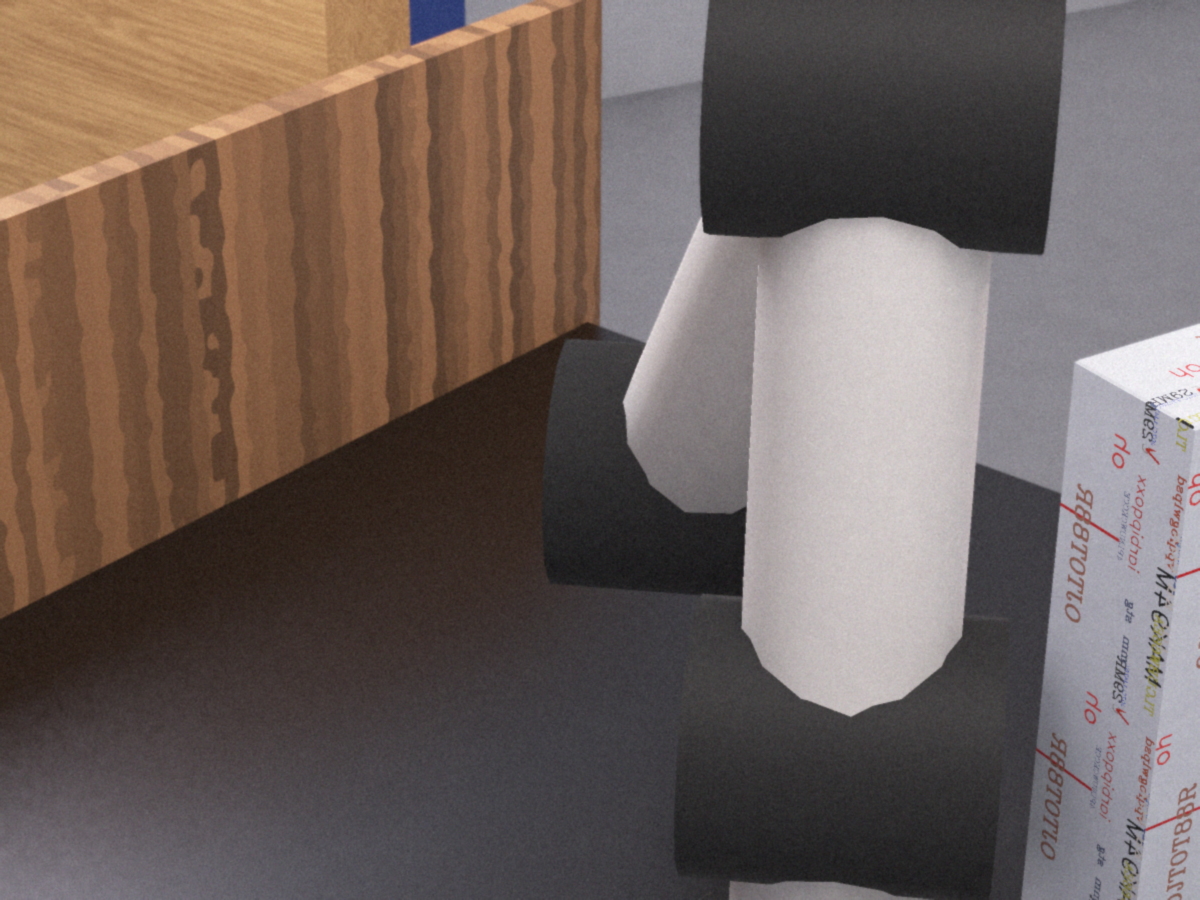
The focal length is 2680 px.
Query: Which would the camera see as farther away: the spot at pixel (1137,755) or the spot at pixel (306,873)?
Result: the spot at pixel (306,873)
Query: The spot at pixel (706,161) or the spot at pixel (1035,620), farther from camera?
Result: the spot at pixel (1035,620)
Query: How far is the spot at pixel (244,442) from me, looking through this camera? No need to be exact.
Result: 1388mm
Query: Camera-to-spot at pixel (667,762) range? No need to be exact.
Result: 1188mm
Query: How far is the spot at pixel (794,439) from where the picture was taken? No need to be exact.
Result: 890mm
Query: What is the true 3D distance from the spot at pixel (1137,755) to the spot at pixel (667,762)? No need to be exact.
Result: 327mm
